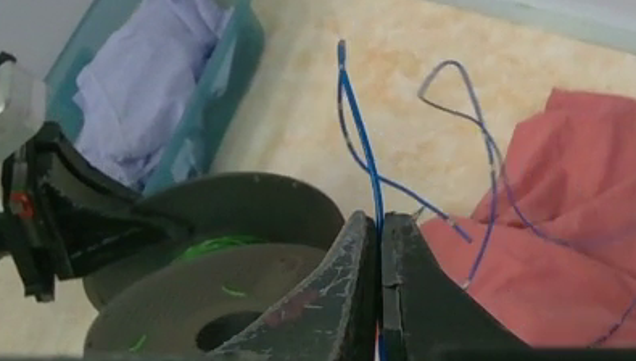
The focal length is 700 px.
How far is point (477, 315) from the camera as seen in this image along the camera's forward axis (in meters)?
0.089

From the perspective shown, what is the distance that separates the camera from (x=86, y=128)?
0.799m

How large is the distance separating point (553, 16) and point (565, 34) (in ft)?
0.091

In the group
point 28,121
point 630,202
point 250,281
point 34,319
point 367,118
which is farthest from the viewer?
point 34,319

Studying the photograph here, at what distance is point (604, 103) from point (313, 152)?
29.1 cm

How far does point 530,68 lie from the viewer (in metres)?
0.635

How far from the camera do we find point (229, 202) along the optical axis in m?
0.496

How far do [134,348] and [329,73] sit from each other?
0.383 metres

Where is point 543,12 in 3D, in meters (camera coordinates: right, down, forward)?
(0.223, -0.166, 0.659)

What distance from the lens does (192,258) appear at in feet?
1.530

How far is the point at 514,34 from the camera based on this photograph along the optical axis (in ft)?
2.168

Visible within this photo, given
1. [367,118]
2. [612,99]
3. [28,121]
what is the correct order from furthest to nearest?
[367,118]
[612,99]
[28,121]

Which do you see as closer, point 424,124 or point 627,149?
point 627,149

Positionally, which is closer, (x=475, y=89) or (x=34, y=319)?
(x=475, y=89)

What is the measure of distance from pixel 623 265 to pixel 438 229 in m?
0.143

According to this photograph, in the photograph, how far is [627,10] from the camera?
59.9cm

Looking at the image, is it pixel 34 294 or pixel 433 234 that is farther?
pixel 433 234

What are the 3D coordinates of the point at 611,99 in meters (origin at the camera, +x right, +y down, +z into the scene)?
(0.253, -0.070, 0.572)

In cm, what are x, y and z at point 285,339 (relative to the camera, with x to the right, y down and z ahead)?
(-0.3, 1.8, 8.3)

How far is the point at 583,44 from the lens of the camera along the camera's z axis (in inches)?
24.33

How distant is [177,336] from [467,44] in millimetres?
394

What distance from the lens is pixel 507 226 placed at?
516 mm

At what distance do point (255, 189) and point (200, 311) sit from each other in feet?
0.291
